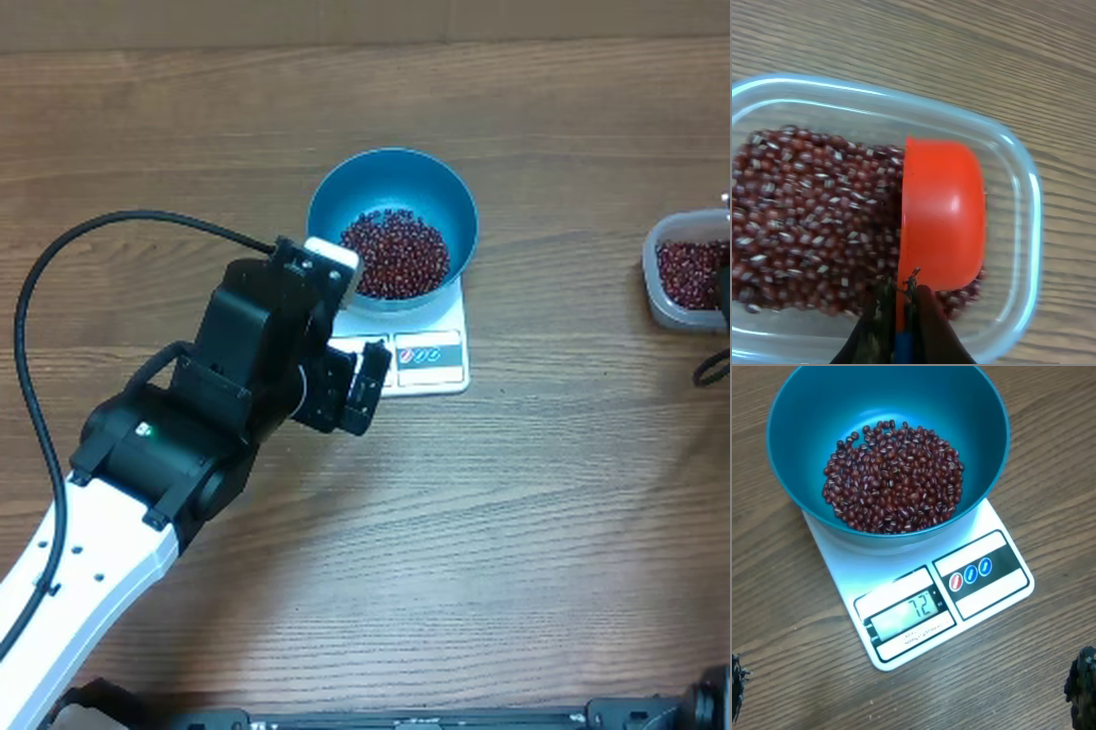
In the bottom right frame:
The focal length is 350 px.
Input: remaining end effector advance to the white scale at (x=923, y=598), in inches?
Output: 6.6 inches.
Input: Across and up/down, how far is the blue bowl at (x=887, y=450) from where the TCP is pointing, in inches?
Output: Left 0.7 inches, up 0.7 inches.
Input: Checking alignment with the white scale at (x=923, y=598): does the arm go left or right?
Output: Right.
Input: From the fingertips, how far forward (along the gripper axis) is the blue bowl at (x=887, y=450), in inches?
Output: 9.2 inches.
